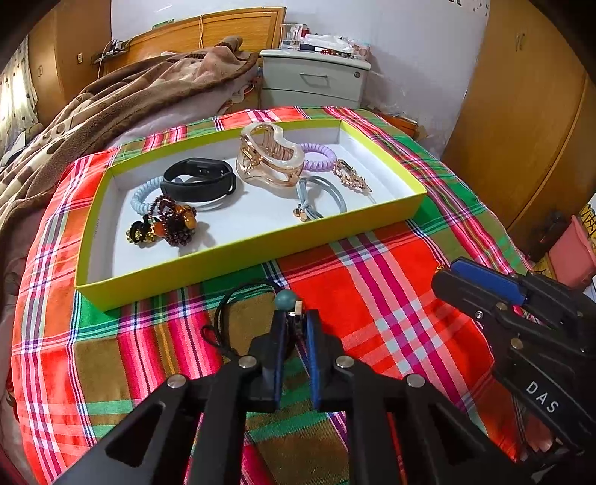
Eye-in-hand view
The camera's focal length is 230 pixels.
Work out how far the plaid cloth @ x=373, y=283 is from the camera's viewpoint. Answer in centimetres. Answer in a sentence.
The camera sees the plaid cloth @ x=373, y=283 at a depth of 15 cm.

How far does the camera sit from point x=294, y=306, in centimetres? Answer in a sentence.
Seen from the camera, point x=294, y=306 lies at a depth of 12 cm.

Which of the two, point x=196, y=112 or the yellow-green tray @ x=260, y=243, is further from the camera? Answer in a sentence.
Comparing the yellow-green tray @ x=260, y=243 and point x=196, y=112, the more distant object is point x=196, y=112.

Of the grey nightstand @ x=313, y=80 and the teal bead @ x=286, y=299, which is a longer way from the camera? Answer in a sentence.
Of the grey nightstand @ x=313, y=80 and the teal bead @ x=286, y=299, the one with the larger depth is the grey nightstand.

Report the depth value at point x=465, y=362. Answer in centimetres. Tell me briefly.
The distance from the camera to point x=465, y=362 is 12 cm.

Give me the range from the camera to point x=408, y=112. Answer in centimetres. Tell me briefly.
The range from the camera to point x=408, y=112 is 105 cm.

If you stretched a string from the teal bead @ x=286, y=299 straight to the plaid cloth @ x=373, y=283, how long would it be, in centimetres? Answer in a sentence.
Taking depth into account, the teal bead @ x=286, y=299 and the plaid cloth @ x=373, y=283 are 7 cm apart.

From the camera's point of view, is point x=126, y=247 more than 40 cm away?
No.

